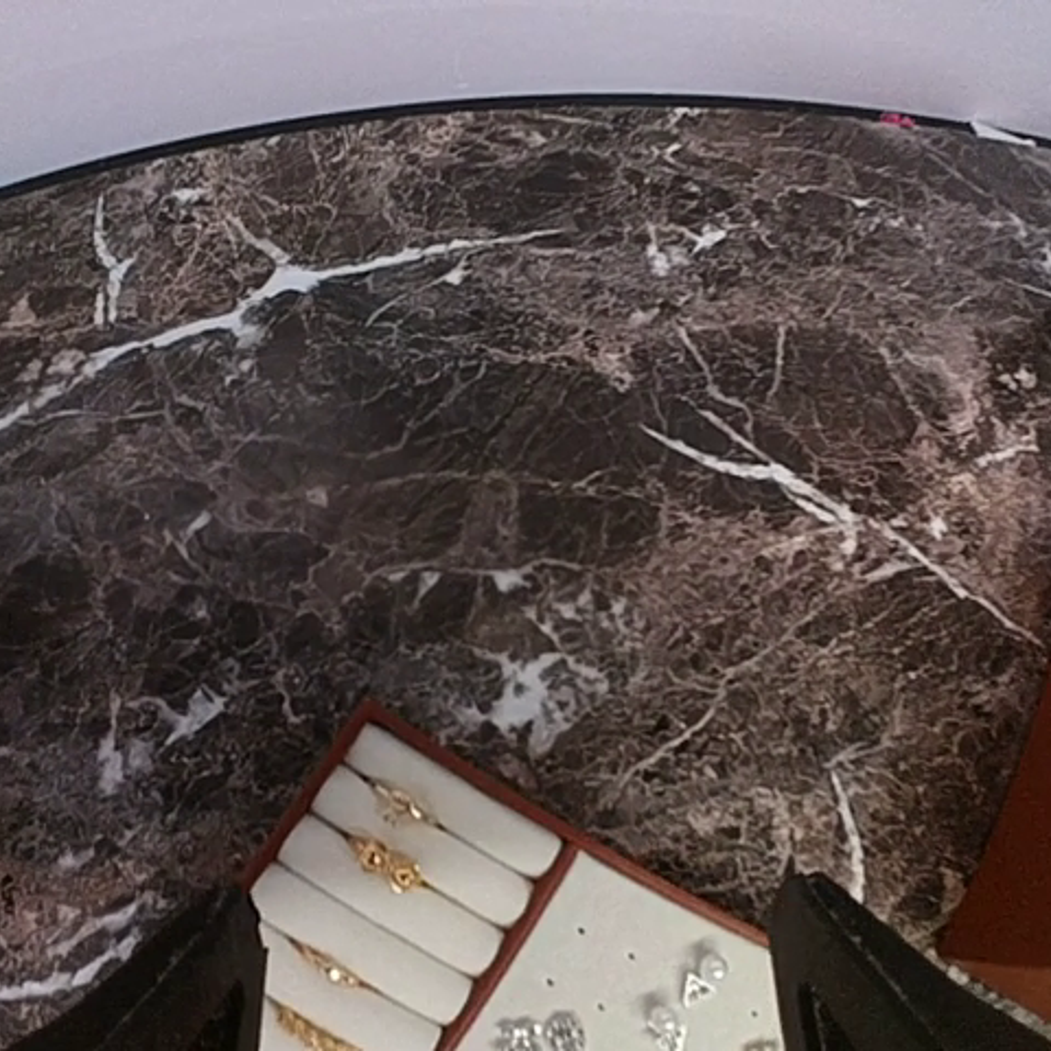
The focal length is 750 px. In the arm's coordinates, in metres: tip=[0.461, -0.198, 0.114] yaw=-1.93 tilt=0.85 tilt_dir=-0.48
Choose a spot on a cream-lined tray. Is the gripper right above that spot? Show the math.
Cream-lined tray: pixel (500, 929)
Spot straight below the gripper: (475, 895)
Error right in the picture ~ 0.005 m
Error up in the picture ~ -0.009 m
Picture right, in the arm's axes = (cos(yaw), sin(yaw)) = (cos(-1.93), sin(-1.93)) = (-0.352, -0.936)
Picture up, in the arm's axes = (-sin(yaw), cos(yaw)) = (0.936, -0.352)
Move = error right * picture right + error up * picture up = 0.005 * (-0.352, -0.936) + (-0.009) * (0.936, -0.352) = (-0.010, -0.002) m
New position = tip + move = (0.461, -0.198) + (-0.010, -0.002) = (0.451, -0.200) m
Distance to move = sqrt((-0.010)**2 + (-0.002)**2) = 0.010 m
Lined up (within 0.02 m)? 0.010 < 0.02, so yes
